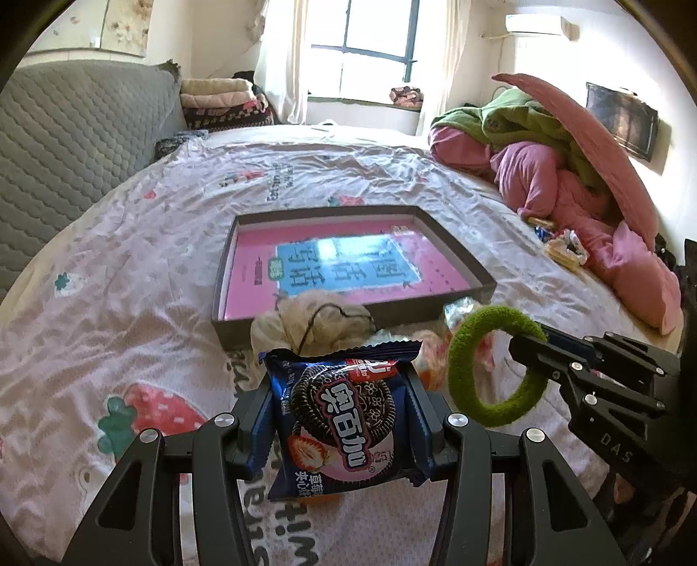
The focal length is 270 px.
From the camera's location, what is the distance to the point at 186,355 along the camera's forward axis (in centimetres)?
21.6

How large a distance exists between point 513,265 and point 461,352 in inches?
12.88

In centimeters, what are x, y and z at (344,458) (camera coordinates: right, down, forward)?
(0.0, 5.7, 8.4)

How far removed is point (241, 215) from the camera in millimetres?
375

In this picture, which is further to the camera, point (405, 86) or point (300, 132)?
point (405, 86)

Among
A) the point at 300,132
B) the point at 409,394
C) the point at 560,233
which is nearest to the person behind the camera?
the point at 409,394

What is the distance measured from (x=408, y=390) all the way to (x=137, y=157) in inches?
49.53

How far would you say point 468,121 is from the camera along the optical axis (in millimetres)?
816

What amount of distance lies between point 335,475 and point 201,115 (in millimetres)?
2015

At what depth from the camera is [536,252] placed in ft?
1.365

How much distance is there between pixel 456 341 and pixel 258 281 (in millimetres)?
230

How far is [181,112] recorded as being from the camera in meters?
1.198

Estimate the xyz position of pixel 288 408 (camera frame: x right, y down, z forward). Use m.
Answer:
(-0.020, 0.039, 0.090)

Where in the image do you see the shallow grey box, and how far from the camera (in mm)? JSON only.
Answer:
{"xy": [475, 272], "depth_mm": 312}

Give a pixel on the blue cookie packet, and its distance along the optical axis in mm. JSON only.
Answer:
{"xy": [344, 414], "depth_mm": 90}

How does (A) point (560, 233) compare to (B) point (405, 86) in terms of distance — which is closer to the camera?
(A) point (560, 233)

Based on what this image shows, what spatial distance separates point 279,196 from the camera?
498 mm

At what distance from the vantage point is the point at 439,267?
34.1 cm

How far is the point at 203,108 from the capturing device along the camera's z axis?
1.268m
